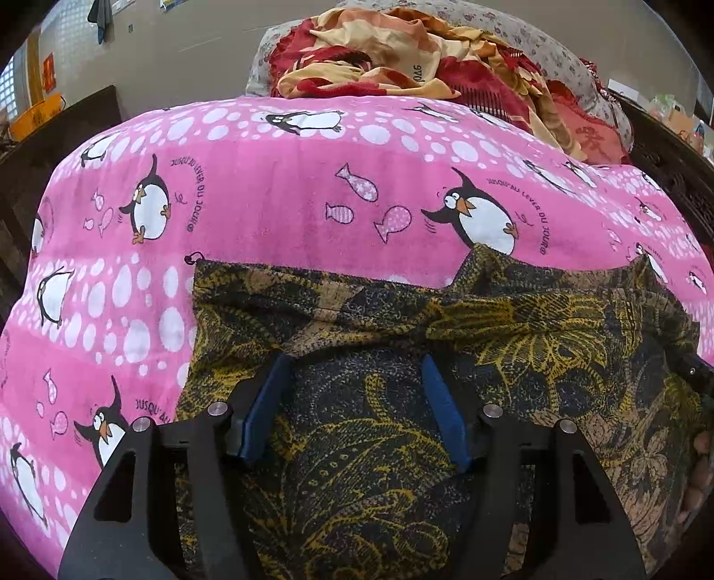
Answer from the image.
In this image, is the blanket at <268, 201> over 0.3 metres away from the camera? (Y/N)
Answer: N
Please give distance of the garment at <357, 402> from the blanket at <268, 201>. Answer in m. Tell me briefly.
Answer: 0.098 metres
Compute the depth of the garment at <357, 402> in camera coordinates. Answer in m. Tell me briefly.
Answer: Depth: 0.096 metres.
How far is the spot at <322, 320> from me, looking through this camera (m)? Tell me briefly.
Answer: About 0.107 metres.
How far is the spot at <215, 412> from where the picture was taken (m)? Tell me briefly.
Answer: Around 0.070 metres.
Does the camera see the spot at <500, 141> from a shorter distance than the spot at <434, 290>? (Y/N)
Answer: N
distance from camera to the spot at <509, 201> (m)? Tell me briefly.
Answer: Maybe 0.131 metres.
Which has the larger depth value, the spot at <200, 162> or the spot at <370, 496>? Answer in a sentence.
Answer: The spot at <200, 162> is more distant.
